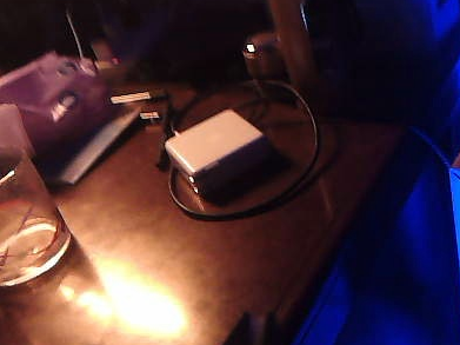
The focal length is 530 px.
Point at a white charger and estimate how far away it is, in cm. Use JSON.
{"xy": [220, 148], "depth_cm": 49.8}
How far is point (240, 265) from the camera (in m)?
0.403
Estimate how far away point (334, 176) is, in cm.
47.4
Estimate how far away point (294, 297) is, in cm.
36.6
